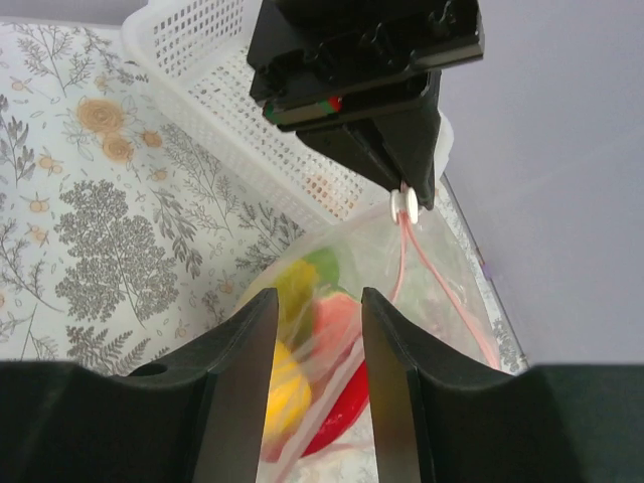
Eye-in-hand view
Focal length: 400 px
**Question:** I want to know how far point (107, 166) is from the camera. Give it in cm. Just the number.
**Answer:** 41.3

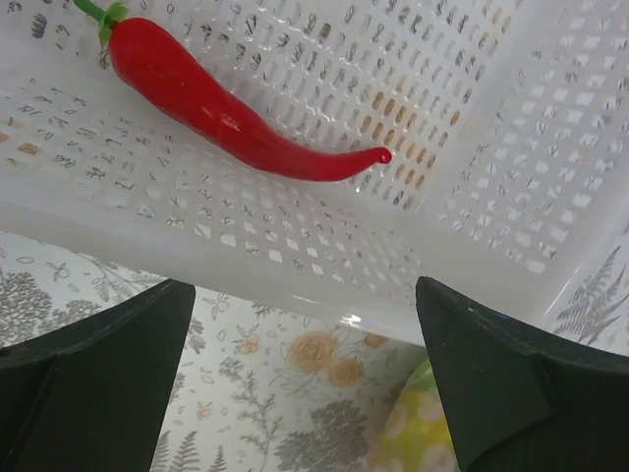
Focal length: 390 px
**Question:** I want to know how far point (428, 120) is from the camera. Give it in cm. Just the number.
**Answer:** 25.4

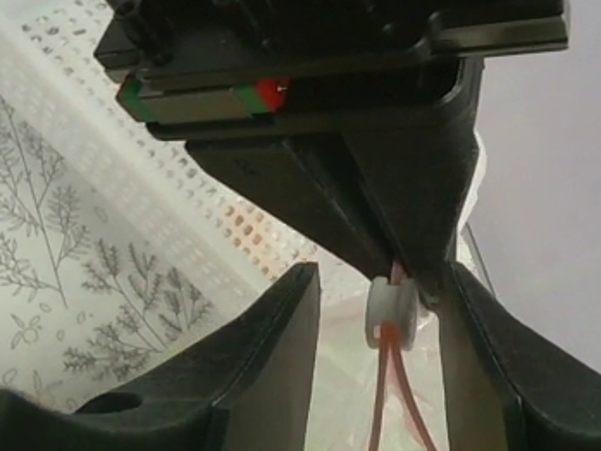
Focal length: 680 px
**Question:** I want to know how far point (16, 284) is from the camera. Give it in cm. Just the number.
**Answer:** 40.3

